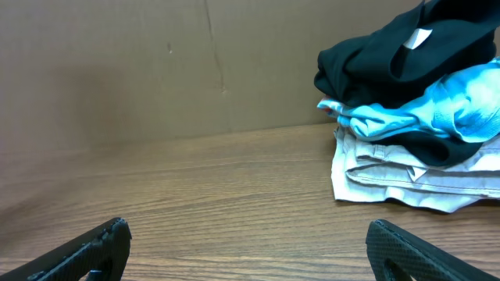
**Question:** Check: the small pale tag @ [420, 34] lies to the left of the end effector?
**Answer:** no

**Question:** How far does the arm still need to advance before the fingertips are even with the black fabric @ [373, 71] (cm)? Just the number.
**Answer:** 24.2

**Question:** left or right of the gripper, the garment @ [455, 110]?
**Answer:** right

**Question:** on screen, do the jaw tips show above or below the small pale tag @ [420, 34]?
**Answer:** below

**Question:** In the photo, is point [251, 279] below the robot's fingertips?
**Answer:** yes

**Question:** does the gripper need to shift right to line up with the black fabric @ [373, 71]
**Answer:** yes

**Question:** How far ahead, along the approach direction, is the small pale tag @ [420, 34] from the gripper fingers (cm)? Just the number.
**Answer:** 25.7

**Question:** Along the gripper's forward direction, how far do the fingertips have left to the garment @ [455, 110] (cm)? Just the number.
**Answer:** 19.9

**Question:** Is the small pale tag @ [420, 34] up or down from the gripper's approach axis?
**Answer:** up

